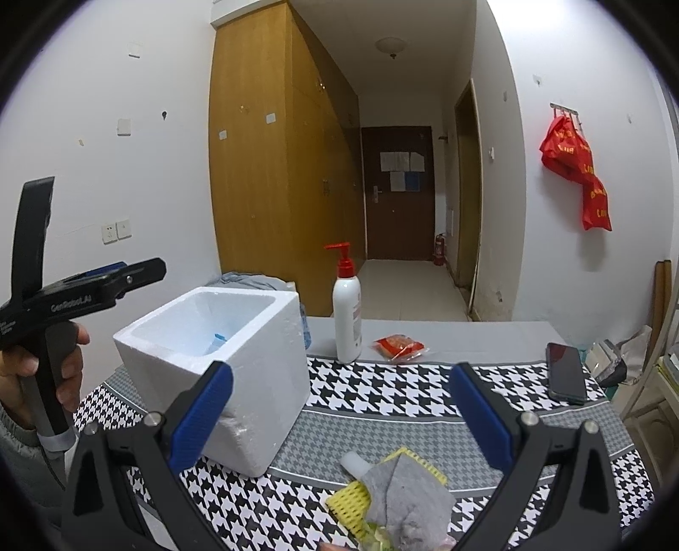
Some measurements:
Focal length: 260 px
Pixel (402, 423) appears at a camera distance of 300 mm.
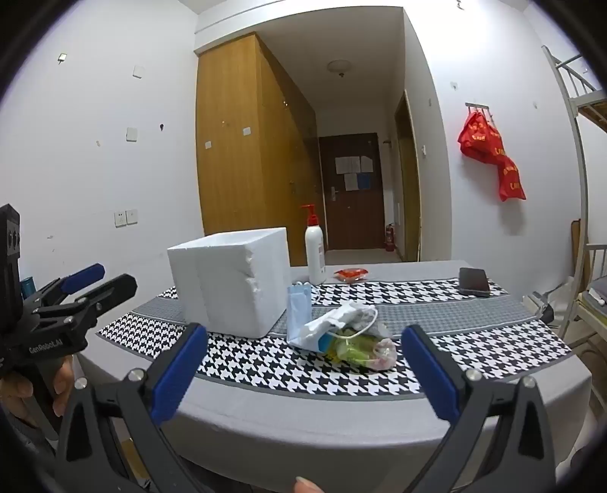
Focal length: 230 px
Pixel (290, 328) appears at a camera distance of 350 mm.
